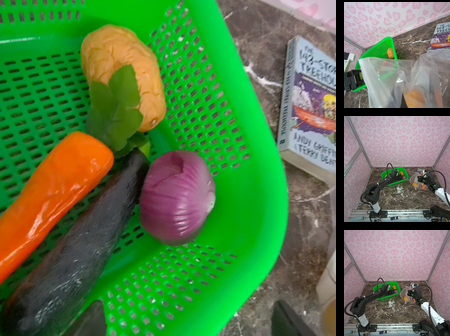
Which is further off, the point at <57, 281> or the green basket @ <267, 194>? the green basket @ <267, 194>
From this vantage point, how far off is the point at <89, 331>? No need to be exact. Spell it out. eight centimetres
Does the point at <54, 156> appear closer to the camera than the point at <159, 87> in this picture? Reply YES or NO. YES
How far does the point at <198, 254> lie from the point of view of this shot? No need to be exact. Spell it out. eighteen centimetres
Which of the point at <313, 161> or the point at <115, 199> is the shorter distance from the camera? the point at <115, 199>
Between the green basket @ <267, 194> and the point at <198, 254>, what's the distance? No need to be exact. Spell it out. seven centimetres
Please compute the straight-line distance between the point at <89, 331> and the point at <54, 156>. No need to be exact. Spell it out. twelve centimetres
